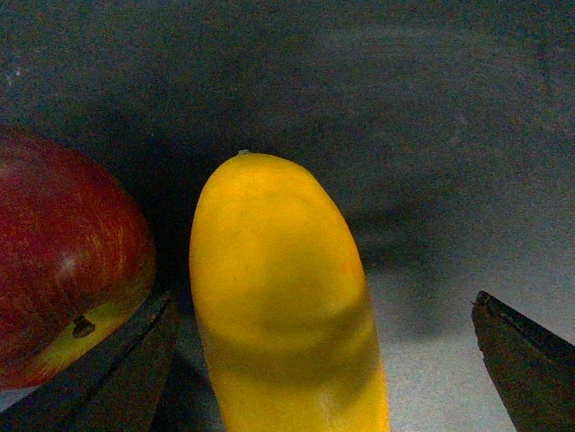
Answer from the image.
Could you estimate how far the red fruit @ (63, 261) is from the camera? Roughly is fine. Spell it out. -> Nine centimetres.
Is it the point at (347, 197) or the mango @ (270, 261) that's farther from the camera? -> The point at (347, 197).
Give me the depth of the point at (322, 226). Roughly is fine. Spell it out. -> Ten centimetres.
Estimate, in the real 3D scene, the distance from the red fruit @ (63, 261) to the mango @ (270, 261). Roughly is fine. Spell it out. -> Five centimetres.
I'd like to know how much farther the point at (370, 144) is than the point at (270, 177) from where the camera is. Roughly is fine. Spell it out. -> Four centimetres.
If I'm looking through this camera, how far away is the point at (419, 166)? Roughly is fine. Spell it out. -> Fifteen centimetres.
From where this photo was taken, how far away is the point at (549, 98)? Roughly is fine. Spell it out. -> Fifteen centimetres.
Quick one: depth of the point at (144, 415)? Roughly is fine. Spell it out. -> Eight centimetres.
